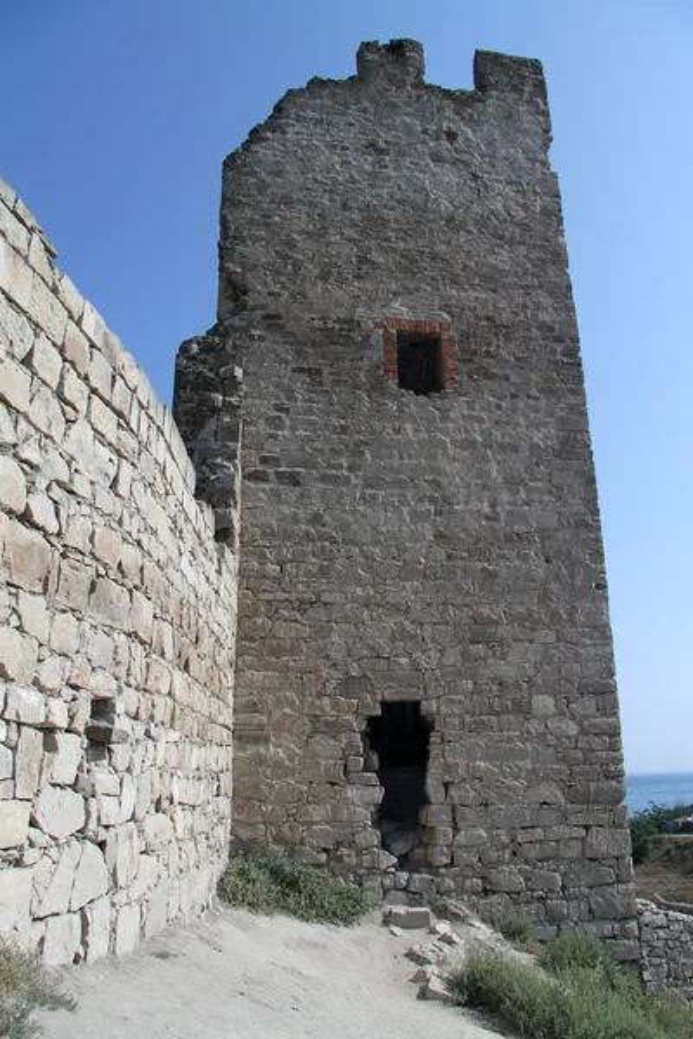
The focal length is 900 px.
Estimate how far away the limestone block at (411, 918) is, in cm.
678.9
